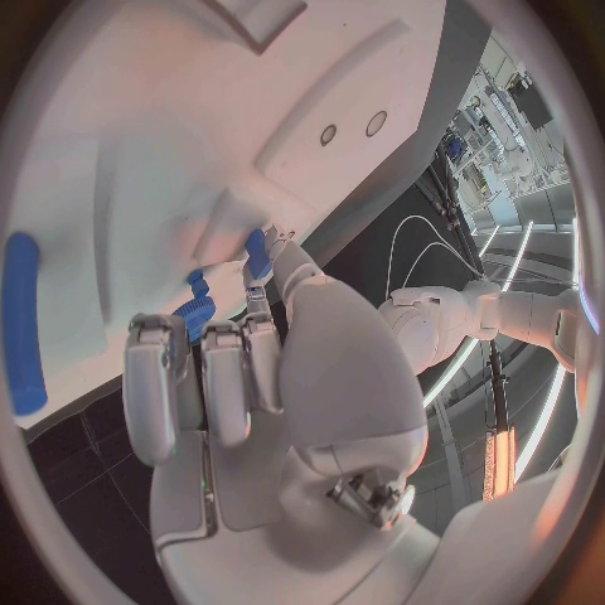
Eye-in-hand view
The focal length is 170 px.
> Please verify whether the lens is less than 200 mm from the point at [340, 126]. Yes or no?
Yes.
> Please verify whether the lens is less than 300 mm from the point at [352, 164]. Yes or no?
Yes.
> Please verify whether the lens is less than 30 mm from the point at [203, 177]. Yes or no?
No.
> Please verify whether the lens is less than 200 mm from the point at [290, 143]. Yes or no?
Yes.
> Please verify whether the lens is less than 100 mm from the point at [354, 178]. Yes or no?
No.
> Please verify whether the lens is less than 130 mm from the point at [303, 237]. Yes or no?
No.
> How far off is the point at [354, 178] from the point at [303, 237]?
About 93 mm.
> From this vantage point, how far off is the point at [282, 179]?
About 99 mm.
